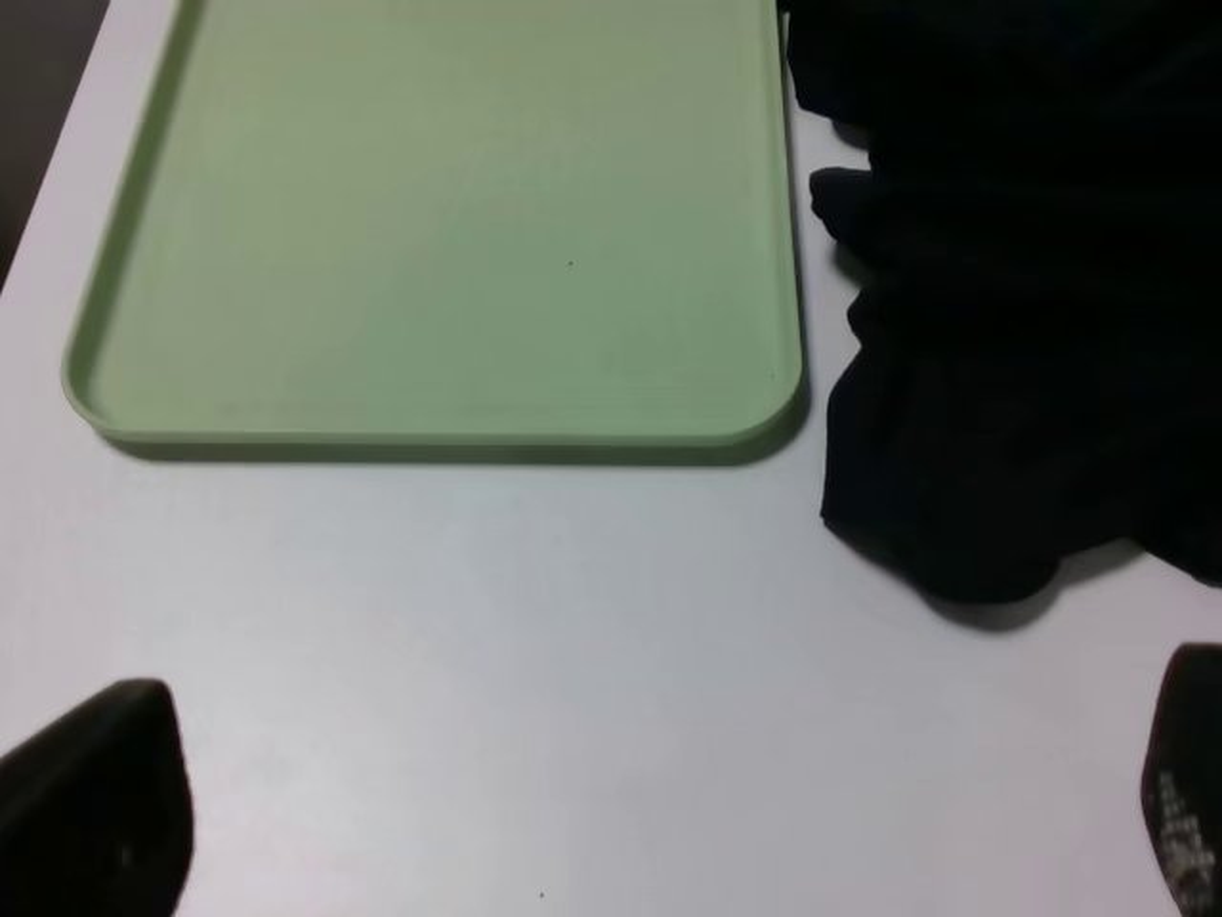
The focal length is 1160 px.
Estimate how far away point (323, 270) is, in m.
0.459
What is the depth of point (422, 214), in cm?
47.3
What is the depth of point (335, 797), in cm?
35.2
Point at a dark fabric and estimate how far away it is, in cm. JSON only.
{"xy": [1024, 415], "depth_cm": 39.4}
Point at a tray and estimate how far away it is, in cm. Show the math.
Location: (409, 220)
Edge pixels: (111, 223), (789, 223)
Size in the image = 789 - 111 = 678 px
Actual size ~ 27.0 cm
Depth = focal length * actual size / size in the image = 1160 * 27.0 / 678 = 46.2 cm
